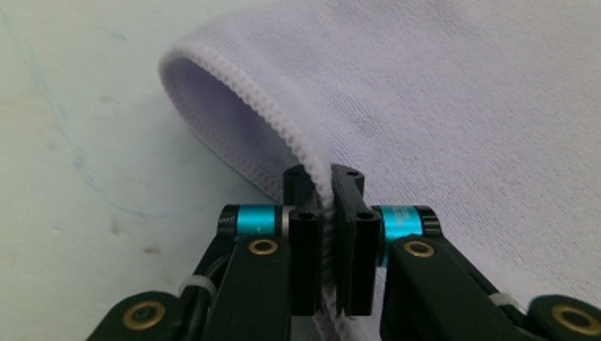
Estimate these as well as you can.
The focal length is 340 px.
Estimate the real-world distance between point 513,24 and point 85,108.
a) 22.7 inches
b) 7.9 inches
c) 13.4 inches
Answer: b) 7.9 inches
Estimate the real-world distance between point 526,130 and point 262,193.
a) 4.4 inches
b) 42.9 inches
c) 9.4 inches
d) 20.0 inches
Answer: a) 4.4 inches
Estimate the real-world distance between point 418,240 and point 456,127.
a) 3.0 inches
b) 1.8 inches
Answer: a) 3.0 inches
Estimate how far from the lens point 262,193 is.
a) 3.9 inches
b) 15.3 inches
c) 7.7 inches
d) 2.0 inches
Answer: a) 3.9 inches
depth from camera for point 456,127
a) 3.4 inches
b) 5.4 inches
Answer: b) 5.4 inches
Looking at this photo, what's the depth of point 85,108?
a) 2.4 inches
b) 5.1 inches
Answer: b) 5.1 inches
